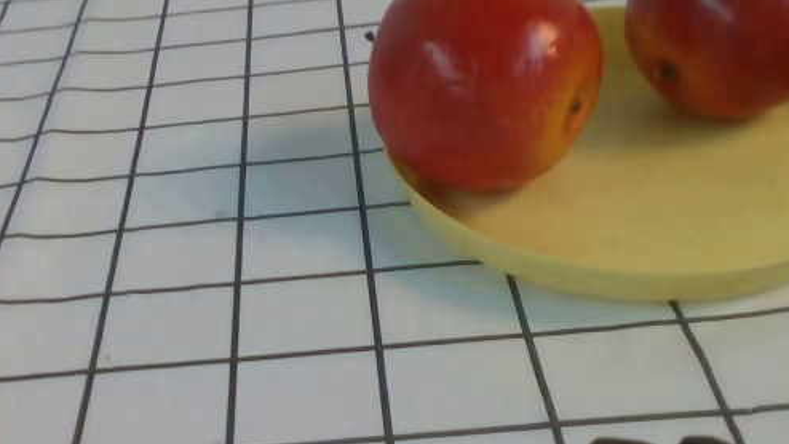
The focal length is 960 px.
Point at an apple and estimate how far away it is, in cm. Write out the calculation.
Pixel: (486, 69)
Edges: (380, 22), (583, 123)
Size in the image = sqrt((583 - 380)**2 + (123 - 22)**2) = 227 px
Real size ~ 8.0 cm
Depth = focal length * real size / size in the image = 960 * 8.0 / 227 = 33.8 cm
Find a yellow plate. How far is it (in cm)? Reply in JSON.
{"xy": [666, 205], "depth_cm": 35.0}
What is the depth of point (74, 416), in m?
0.313
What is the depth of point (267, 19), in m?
0.510
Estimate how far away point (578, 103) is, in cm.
33.6
